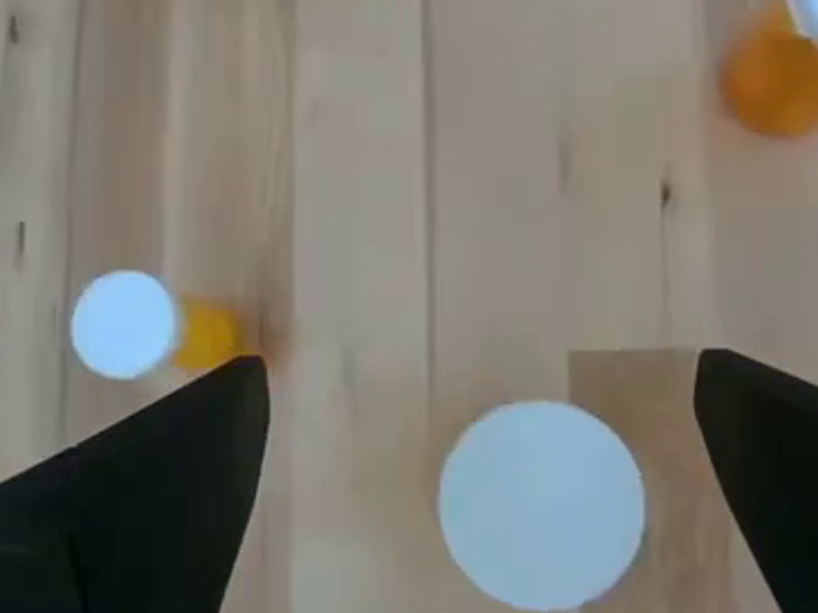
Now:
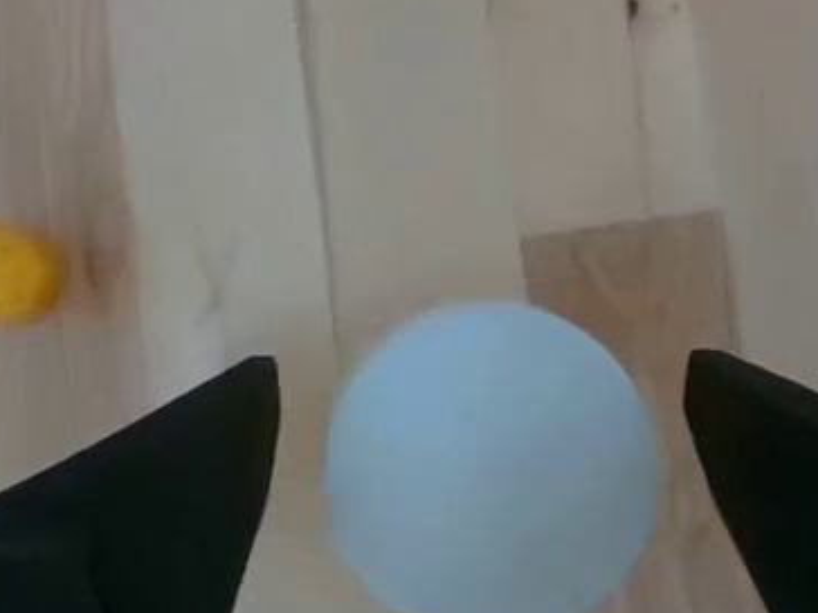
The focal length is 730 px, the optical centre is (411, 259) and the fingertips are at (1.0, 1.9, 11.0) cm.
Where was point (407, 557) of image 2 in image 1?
[492, 555]
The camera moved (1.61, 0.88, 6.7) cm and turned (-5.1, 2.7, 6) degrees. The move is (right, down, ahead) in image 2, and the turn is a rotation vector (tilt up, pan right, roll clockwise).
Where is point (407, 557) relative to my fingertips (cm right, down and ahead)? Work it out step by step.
In image 1: (492, 555)
Lens distortion: small
Corrected for the turn = (492, 555) rotated by (5.1, -2.7, -6) degrees = (481, 473)
Disparity in y = 473 - 557 = -84 px
Pixels from centre = 473 - 259 = 214 px
Depth = (focal length × move down - pixels from centre × move ahead) / disparity = (730 × 0.88 - 214 × 6.7) / (-84) = (642.4 - 1433.8) / (-84) = -791.4 / (-84) = 9.4 cm
Right of the camera = (x - centre x) × depth / focal length = (407 - 411) × 9.4 / 730 = -0.1 cm
Down from the camera = (y - centre y) × depth / focal length = (557 - 259) × 9.4 / 730 = 3.8 cm
From the fingertips = (right, down, depth) - fingertips = (-0.1, 3.8, 9.4) - (1.0, 1.9, 11.0) = (-1.1, 1.9, -1.6) cm
Between the fingers? maybe
